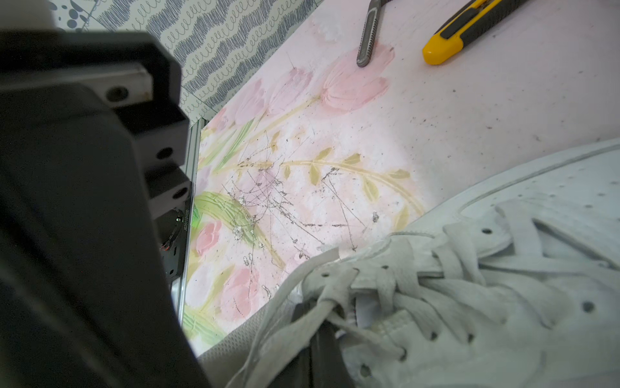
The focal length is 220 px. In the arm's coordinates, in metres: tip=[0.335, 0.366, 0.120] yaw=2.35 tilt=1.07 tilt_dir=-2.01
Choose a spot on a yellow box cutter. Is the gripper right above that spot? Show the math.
Yellow box cutter: pixel (481, 14)
Where the gripper would land: (308, 313)
Gap right in the picture ~ 0.139 m
Gap up in the picture ~ 0.230 m
Picture right, in the arm's axes = (cos(yaw), sin(yaw)) = (cos(2.35), sin(2.35)) = (-0.703, 0.711)
Picture up, in the arm's axes = (-sin(yaw), cos(yaw)) = (-0.711, -0.703)
Move = gap right * picture right + gap up * picture up = 0.139 * (-0.703, 0.711) + 0.230 * (-0.711, -0.703) = (-0.261, -0.063) m
Target = tip + move = (0.335, 0.366) + (-0.261, -0.063) = (0.074, 0.303) m
Distance to move = sqrt((-0.261)**2 + (-0.063)**2) = 0.268 m
Lined up (within 0.02 m)? 0.268 >= 0.02, so no
